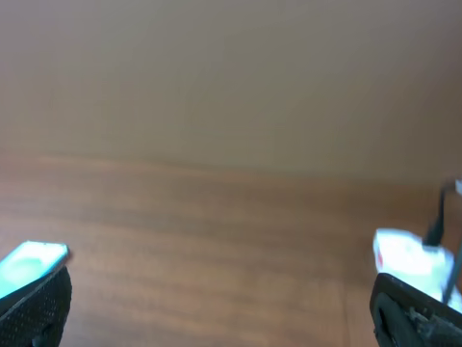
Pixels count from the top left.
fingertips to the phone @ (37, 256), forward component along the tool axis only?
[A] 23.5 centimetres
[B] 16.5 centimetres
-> [A]
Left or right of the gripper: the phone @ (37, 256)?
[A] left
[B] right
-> [A]
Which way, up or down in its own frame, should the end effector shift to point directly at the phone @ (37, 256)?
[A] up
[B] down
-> [B]
